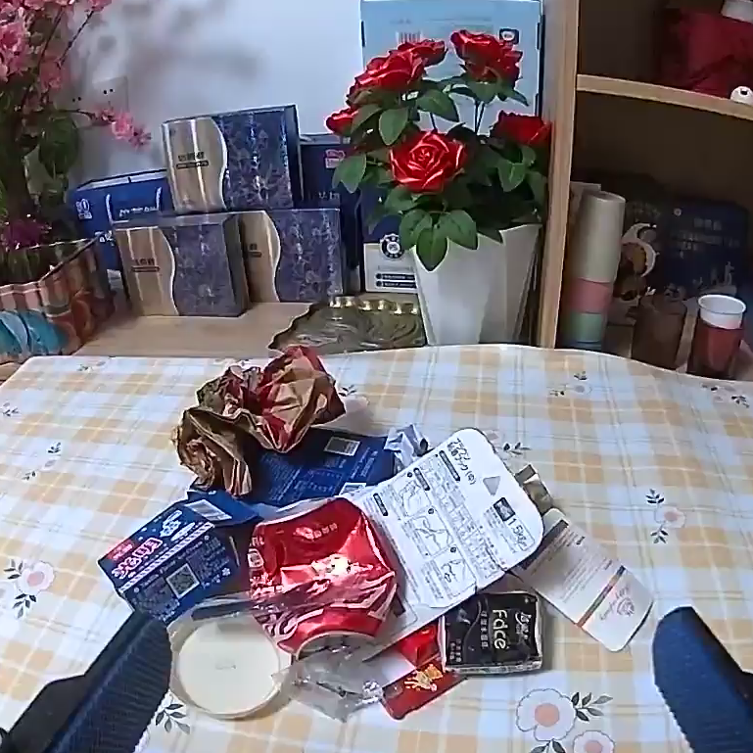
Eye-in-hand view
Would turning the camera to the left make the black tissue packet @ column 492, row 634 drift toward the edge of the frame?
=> yes
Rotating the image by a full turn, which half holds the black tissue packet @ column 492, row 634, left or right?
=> right
